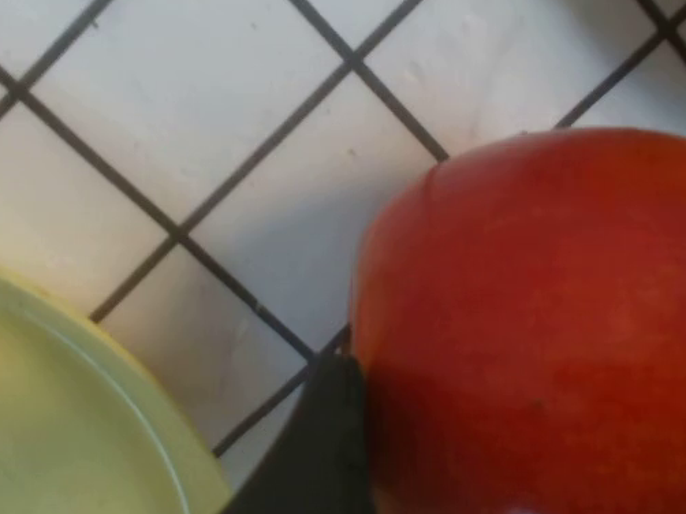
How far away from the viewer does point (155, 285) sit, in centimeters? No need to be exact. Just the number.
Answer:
16
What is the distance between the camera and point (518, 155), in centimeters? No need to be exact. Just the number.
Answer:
10
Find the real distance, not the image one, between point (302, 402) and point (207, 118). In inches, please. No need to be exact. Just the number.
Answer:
3
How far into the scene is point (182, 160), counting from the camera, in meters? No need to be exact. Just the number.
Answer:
0.16
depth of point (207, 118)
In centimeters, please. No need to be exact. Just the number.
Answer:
15
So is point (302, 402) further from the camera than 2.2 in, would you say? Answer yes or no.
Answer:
yes
